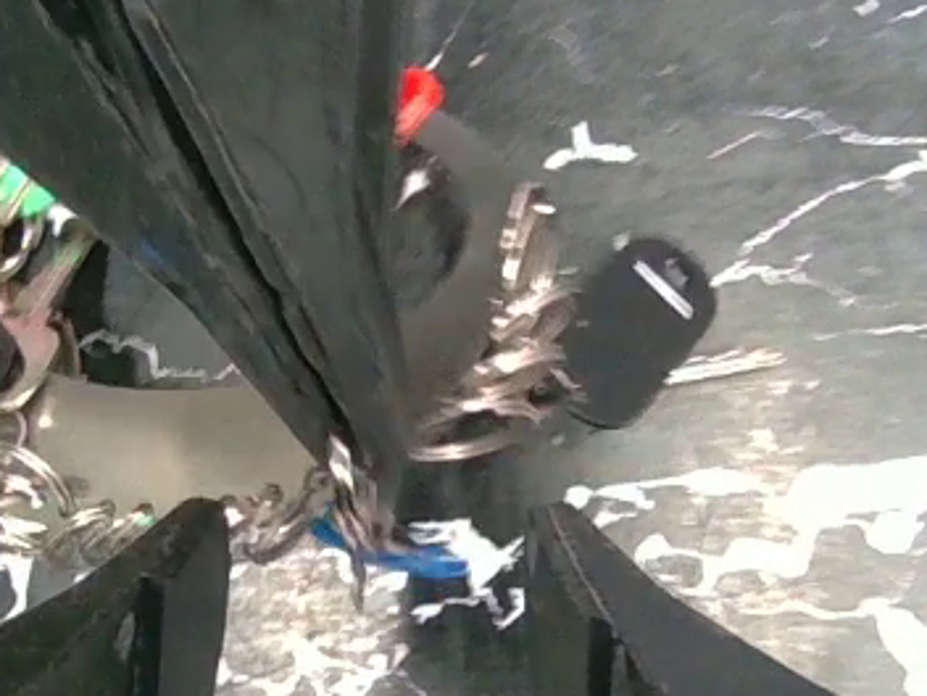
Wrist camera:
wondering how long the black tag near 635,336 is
Roughly 0.035 m.
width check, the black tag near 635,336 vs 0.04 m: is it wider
No.
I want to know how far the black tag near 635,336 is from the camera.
Roughly 0.219 m.
